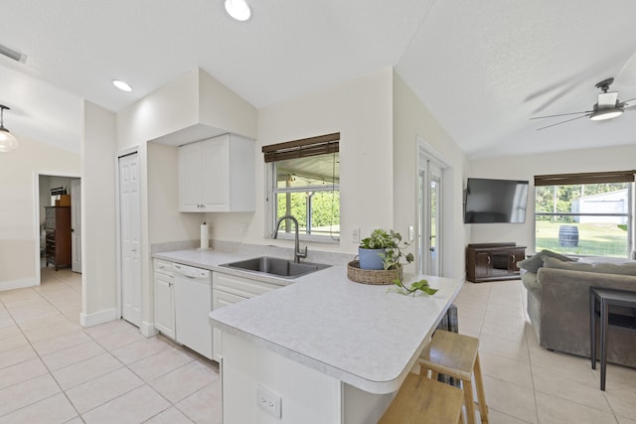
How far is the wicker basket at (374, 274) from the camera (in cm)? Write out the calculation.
Edge pixels: (346, 268), (402, 278)
Real span ≈ 33.2 cm
Span in pixels = √((402 - 346)² + (278 - 268)²) = 57 px
Focal length ≈ 270 px
Depth = focal length · real span / span in pixels = 270 · 33.2 / 57 = 157.3 cm
